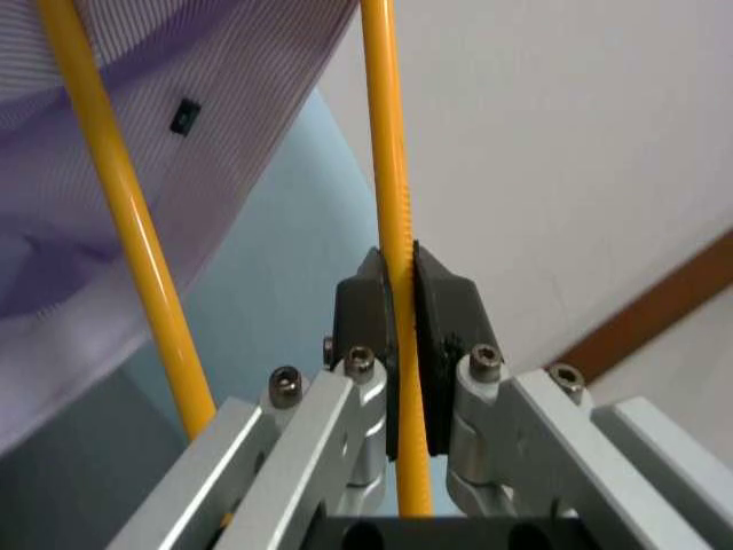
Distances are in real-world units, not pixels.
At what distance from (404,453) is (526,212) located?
1.592 feet

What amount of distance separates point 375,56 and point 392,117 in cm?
1.7

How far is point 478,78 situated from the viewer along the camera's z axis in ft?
1.67

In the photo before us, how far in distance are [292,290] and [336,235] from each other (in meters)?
0.08

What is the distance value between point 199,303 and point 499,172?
440 mm

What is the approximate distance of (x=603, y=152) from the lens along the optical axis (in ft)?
1.70

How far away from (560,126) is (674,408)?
1.323 ft

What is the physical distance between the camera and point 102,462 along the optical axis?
43.2 cm

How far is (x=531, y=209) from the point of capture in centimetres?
54.0

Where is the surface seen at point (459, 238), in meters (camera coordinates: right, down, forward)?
(0.144, -0.043, 0.557)

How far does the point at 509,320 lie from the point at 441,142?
231mm

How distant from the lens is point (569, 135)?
51.6cm

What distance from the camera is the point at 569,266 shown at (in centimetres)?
55.5

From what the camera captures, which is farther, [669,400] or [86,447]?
[669,400]

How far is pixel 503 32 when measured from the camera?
494mm

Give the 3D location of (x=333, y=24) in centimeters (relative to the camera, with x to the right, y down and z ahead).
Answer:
(-1.1, -7.4, 14.4)

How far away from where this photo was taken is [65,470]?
1.300 feet

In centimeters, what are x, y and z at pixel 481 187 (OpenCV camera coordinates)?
(17.1, -9.8, 53.9)

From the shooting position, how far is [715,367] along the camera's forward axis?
586 millimetres
